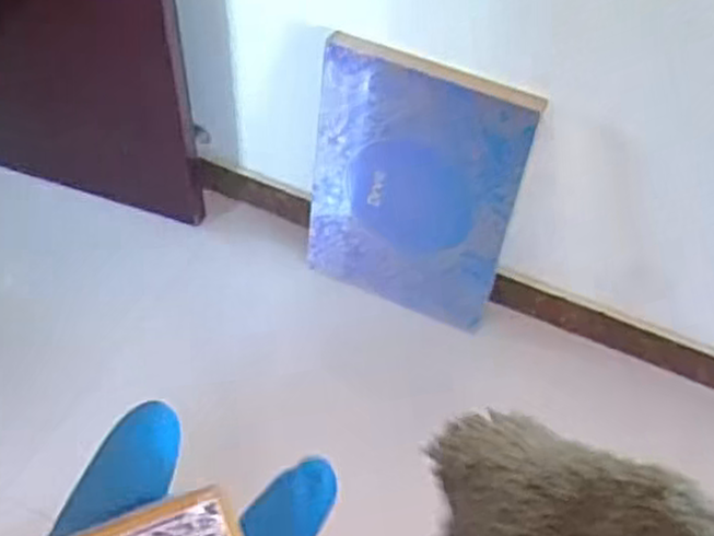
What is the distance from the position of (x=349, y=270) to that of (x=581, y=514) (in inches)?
59.40

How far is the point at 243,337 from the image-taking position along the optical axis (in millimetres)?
1768

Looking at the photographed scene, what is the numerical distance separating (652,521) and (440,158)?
4.214 feet

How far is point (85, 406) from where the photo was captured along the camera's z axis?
5.620 ft

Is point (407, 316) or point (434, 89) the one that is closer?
point (434, 89)

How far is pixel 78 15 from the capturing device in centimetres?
173.4

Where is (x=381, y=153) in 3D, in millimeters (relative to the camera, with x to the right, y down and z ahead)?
(42, -201, 1480)

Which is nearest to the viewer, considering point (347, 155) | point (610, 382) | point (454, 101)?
point (454, 101)

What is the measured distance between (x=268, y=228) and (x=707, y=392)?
3.079ft

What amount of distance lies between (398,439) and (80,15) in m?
1.088

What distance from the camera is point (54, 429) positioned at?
1.691 m

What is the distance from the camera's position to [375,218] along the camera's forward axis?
1.592 metres

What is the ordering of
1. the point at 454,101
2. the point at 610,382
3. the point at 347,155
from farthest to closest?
1. the point at 610,382
2. the point at 347,155
3. the point at 454,101

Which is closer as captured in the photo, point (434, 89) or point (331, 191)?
point (434, 89)

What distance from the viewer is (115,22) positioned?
1720 millimetres

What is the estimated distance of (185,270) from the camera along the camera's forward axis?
68.33 inches

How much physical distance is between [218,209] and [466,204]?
52.9cm

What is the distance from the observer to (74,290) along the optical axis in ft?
5.555

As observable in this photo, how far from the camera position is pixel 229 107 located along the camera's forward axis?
1.667m

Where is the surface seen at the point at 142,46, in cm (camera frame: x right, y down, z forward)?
(-43.6, -45.0, 172.2)

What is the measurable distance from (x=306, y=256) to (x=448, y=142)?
17.57 inches

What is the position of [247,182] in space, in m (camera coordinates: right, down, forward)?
(-0.220, -0.173, 1.701)
